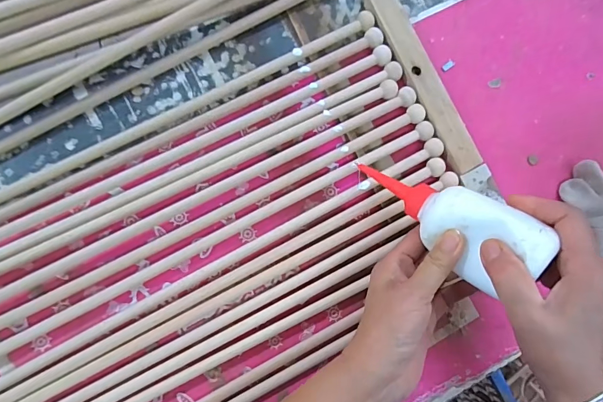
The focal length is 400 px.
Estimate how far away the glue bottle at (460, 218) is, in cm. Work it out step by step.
Opposite edges: (358, 165), (546, 270)
Physical size ≈ 17.6 cm
Size in the image = √((546 − 358)² + (270 − 165)²) = 215 px
Depth = focal length × physical size ÷ size in the image = 400 × 17.6 ÷ 215 = 32.7 cm
